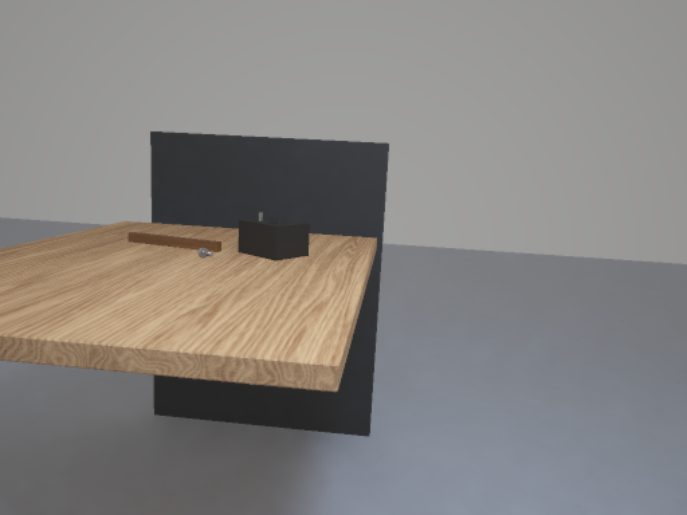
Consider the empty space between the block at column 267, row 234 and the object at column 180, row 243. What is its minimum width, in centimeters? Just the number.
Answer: 3.5
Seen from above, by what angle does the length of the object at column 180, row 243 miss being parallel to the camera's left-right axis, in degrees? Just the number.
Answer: 18
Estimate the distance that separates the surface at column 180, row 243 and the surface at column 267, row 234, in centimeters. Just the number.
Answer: 20.4
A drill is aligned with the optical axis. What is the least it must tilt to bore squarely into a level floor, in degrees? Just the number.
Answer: 79
